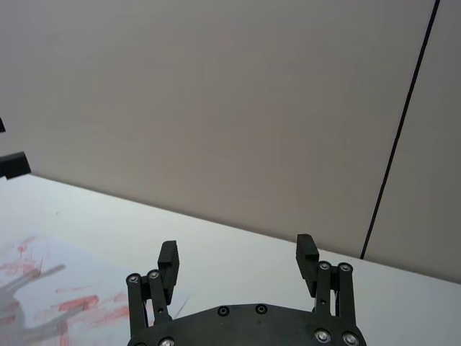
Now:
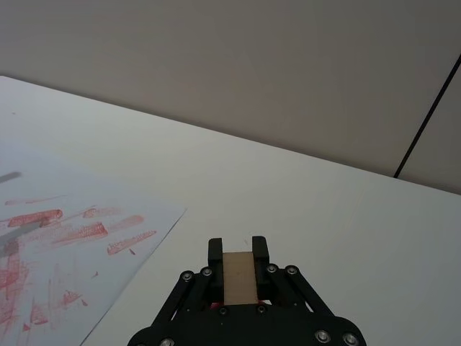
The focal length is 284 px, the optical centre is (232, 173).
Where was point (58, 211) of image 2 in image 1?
[95, 297]
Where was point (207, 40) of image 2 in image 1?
[207, 156]
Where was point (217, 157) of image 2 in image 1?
[215, 247]
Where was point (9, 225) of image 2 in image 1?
[59, 310]
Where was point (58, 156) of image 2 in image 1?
[93, 250]
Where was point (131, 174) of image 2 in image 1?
[149, 264]
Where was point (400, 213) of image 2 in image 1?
[361, 290]
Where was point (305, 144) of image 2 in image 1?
[286, 232]
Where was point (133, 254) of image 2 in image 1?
hidden
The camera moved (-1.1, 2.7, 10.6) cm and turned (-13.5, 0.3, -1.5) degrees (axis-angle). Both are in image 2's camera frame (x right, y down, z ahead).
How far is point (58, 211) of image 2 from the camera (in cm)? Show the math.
Match in image 1: (95, 297)
Lens distortion: small
Corrected for the turn = (95, 297) rotated by (13.5, -0.3, 1.5) degrees = (100, 220)
Shift in x = 100 - 58 = 42 px
Pixels from centre = 100 - 232 = -132 px
Depth = (focal length * move right - pixels from centre * move ahead) / shift = (284 * (-1.1) - (-132) * 10.6) / 42 = (-312.4 - (-1399.2)) / 42 = 1086.8 / 42 = 25.9 cm
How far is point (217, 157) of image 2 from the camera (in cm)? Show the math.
Match in image 1: (215, 247)
Lens distortion: small
Corrected for the turn = (215, 247) rotated by (13.5, -0.3, 1.5) degrees = (213, 178)
Shift in y = 178 - 157 = 21 px
Pixels from centre = 178 - 173 = 5 px
Depth = (focal length * move down - pixels from centre * move ahead) / shift = (284 * 2.7 - 5 * 10.6) / 21 = (766.8 - 53) / 21 = 713.8 / 21 = 34.0 cm
